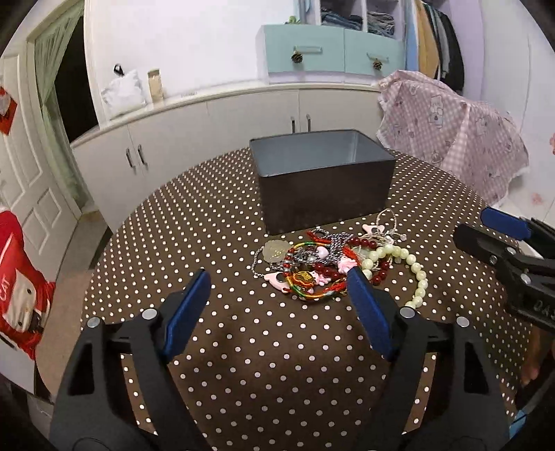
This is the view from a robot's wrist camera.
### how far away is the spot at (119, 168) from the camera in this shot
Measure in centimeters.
79.5

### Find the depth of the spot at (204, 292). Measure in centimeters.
9.9

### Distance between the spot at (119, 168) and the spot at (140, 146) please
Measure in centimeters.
17.1

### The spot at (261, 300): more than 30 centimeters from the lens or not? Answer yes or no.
no

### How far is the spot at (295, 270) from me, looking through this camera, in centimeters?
16.2

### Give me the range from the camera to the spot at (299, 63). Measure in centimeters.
76.7

